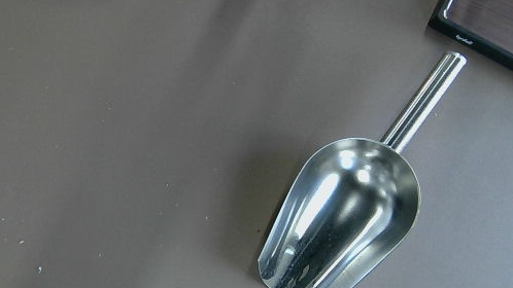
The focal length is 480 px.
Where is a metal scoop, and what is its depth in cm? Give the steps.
Location: (342, 218)
Edges: (335, 141), (414, 221)
Size in the image = √((414 - 335)² + (221 - 141)²) = 112 px
Physical size ≈ 8.8 cm
Depth = focal length · physical size / size in the image = 480 · 8.8 / 112 = 37.7 cm
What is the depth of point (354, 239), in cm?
38.8
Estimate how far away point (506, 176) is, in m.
0.424
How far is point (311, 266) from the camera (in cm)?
38.9
